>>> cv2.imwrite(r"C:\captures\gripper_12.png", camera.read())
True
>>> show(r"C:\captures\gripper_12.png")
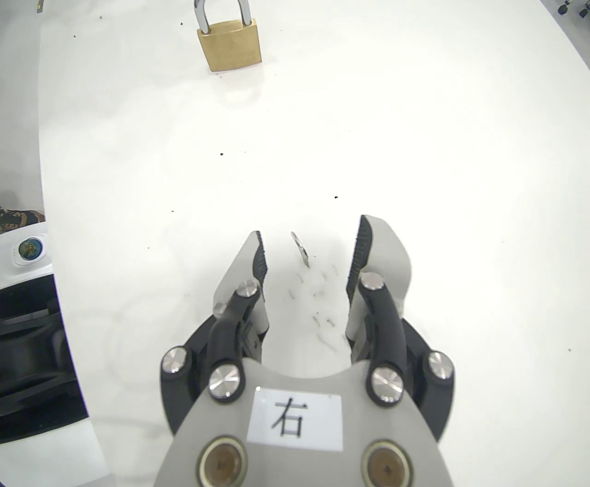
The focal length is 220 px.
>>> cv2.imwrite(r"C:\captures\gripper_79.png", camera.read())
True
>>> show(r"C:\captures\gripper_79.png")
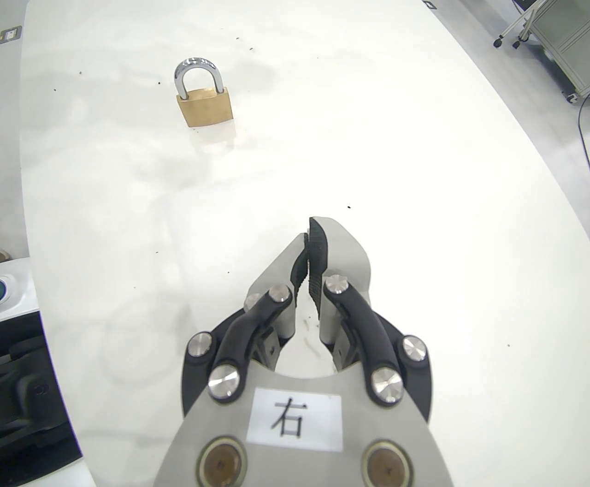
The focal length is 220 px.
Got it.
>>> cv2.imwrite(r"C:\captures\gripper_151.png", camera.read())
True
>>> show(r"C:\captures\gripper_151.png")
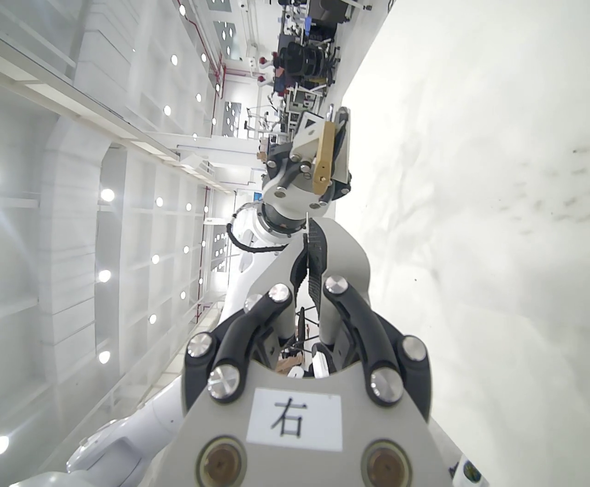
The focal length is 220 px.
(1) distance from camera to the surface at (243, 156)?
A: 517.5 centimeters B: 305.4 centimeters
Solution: A: 517.5 centimeters
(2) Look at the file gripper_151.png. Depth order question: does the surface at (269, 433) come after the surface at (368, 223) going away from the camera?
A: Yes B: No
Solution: B: No
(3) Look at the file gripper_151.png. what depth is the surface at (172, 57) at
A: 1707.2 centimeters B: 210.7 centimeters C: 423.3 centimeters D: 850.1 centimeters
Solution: C: 423.3 centimeters
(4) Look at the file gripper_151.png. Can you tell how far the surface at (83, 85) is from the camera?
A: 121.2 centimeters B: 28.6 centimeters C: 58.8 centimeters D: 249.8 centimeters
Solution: D: 249.8 centimeters
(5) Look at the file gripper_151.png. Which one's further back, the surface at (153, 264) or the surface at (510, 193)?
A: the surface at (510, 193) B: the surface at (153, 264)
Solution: B: the surface at (153, 264)
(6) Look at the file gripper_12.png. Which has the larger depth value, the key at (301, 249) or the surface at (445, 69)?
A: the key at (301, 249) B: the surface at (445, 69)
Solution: B: the surface at (445, 69)
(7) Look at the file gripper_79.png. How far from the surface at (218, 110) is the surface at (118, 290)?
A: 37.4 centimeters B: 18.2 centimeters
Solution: B: 18.2 centimeters
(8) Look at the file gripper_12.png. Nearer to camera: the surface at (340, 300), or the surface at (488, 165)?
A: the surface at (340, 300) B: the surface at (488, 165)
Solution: A: the surface at (340, 300)
